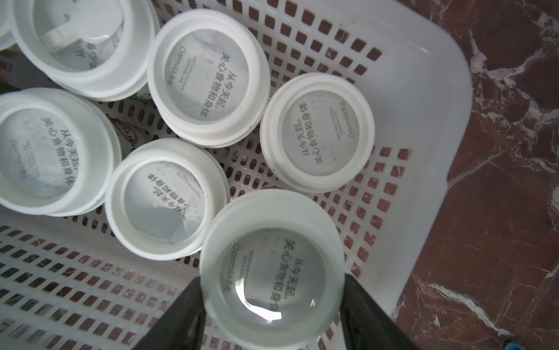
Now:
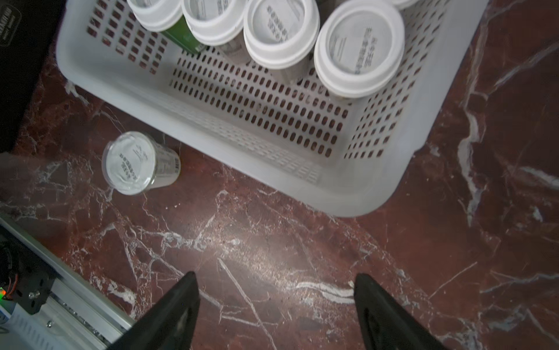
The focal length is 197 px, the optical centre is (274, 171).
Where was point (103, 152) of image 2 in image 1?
out of view
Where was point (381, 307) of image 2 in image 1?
on the gripper
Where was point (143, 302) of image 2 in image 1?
out of view
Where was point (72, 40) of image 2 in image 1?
out of view
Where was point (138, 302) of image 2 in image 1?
out of view
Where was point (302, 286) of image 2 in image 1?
out of view
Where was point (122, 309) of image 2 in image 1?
out of view
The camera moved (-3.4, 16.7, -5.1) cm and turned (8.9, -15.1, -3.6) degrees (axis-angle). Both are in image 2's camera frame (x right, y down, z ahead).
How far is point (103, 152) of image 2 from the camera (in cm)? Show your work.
Match in image 1: out of view, so can't triangulate
Estimated depth ~ 32.0 cm
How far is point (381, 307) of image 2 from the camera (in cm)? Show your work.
Match in image 1: it moves with the camera, so can't triangulate
Estimated depth ~ 7.2 cm
